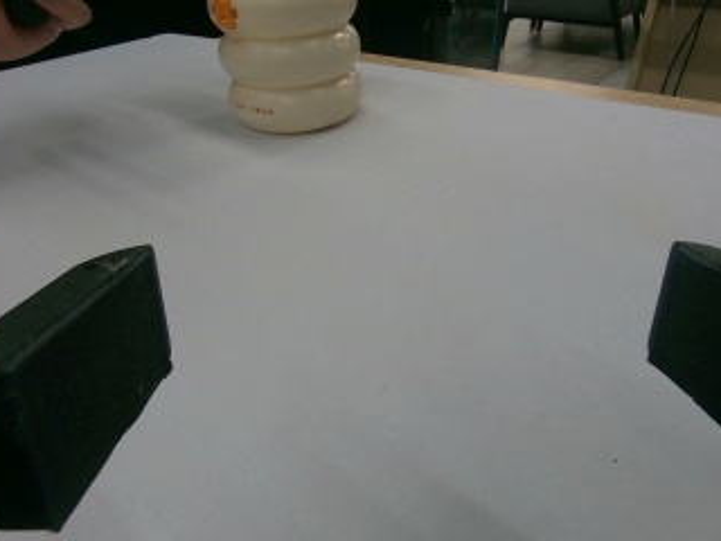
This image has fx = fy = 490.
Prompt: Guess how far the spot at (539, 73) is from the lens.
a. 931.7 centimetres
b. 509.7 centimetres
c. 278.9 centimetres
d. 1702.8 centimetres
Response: c. 278.9 centimetres

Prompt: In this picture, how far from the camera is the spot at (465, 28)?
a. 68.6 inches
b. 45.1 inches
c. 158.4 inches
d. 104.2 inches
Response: a. 68.6 inches

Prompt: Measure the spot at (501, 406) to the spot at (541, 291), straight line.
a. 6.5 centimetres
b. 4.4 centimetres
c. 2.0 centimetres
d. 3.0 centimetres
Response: a. 6.5 centimetres

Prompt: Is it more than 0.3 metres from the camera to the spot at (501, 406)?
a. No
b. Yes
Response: a. No

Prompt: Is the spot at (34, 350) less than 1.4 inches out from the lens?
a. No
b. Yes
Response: a. No

